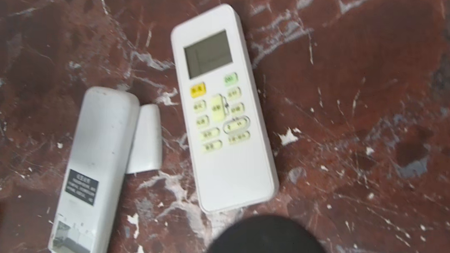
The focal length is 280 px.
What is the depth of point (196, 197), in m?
0.21
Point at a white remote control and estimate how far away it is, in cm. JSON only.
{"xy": [227, 135], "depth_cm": 18.9}
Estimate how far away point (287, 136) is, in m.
0.19
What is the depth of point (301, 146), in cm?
18.8
